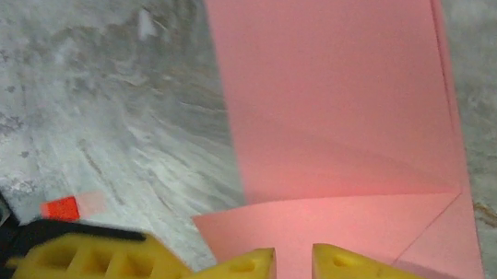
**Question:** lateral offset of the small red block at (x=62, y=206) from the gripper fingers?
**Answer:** left by 27.7 centimetres

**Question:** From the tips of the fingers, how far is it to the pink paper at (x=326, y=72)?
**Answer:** 6.1 centimetres

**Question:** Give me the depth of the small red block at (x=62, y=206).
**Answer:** 43.2 centimetres

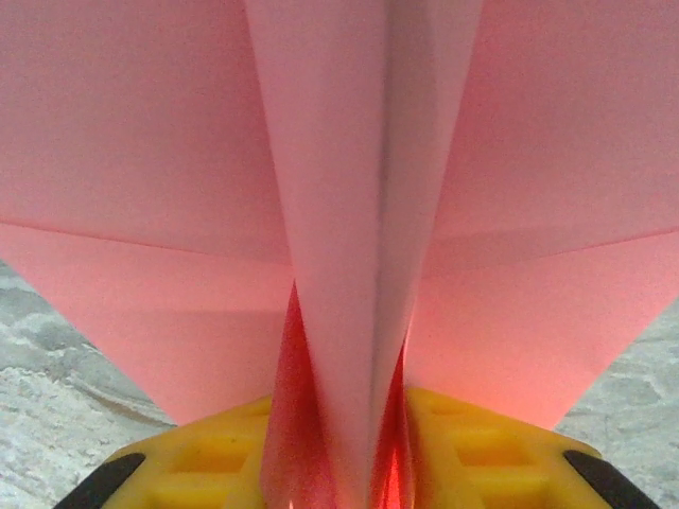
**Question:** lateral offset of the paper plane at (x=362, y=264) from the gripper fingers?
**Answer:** right by 0.2 centimetres

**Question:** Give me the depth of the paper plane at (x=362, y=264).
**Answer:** 7.4 centimetres

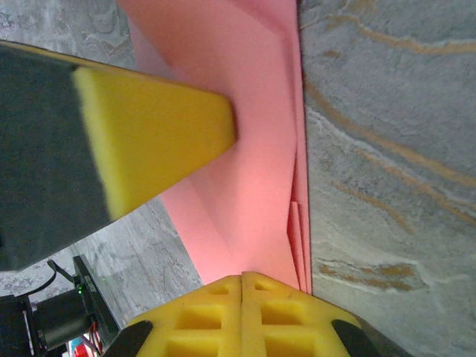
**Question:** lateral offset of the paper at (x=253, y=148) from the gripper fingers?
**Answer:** right by 0.3 centimetres

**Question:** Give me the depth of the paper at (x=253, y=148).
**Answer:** 8.1 centimetres

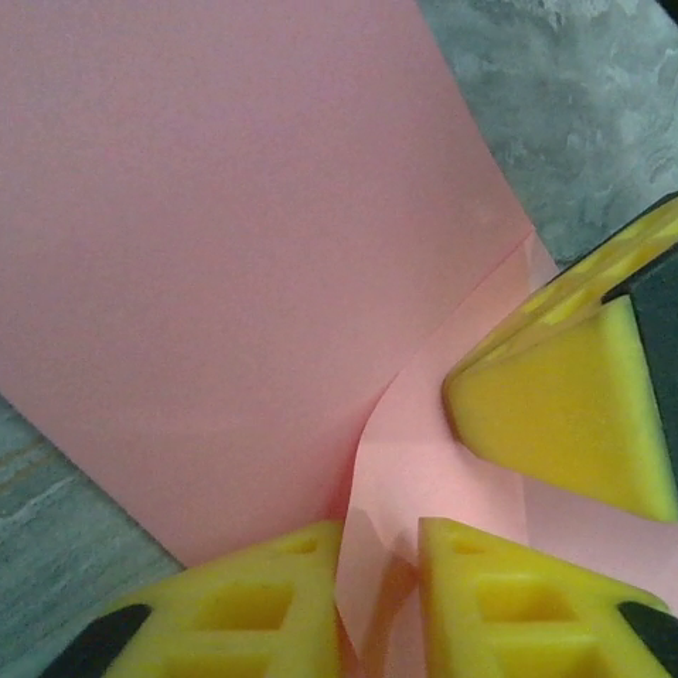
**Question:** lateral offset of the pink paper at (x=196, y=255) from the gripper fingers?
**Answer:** left by 2.8 centimetres

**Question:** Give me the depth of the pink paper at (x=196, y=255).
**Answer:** 8.4 centimetres

